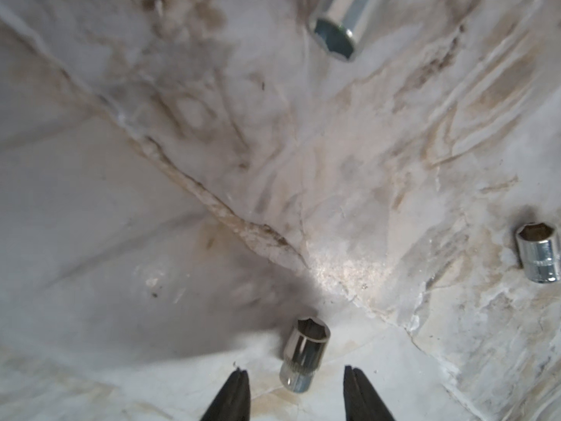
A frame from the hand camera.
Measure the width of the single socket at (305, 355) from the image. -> 1.5cm.
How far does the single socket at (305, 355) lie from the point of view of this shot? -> 9.8cm.
